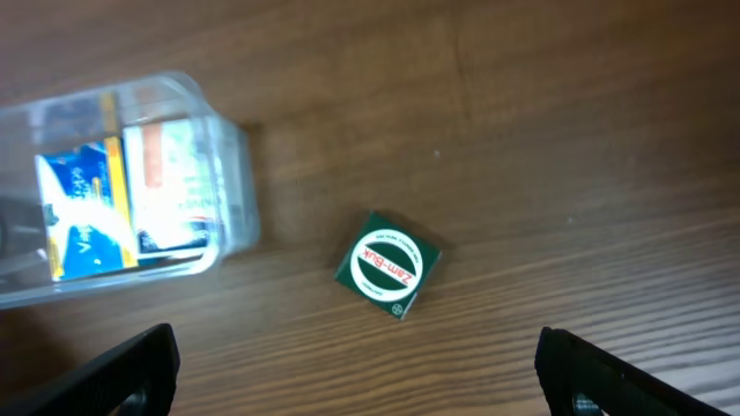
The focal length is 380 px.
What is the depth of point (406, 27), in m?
0.320
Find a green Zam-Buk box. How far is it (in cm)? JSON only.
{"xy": [389, 261], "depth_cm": 29.2}
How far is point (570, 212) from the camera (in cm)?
30.1
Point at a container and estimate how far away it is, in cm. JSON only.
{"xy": [52, 126], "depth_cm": 29.1}
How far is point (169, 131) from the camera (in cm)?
29.9
